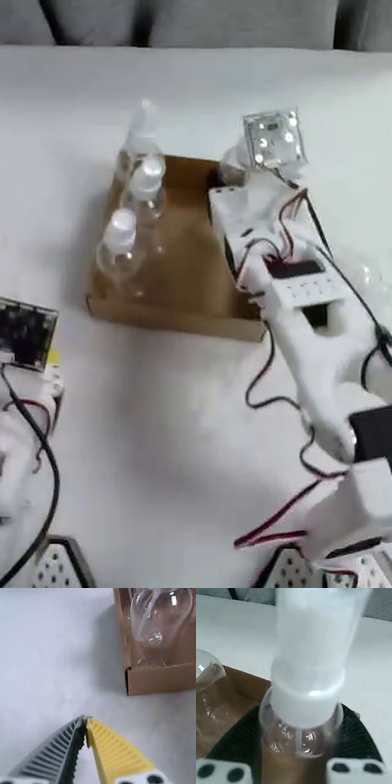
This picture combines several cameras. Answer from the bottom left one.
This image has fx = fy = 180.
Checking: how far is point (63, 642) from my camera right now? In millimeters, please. 240 mm
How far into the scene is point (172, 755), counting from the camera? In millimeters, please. 157 mm
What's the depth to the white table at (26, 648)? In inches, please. 9.7 in
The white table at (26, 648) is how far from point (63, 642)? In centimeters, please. 5.1 cm
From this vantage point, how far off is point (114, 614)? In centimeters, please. 24.7 cm
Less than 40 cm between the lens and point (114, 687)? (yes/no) yes
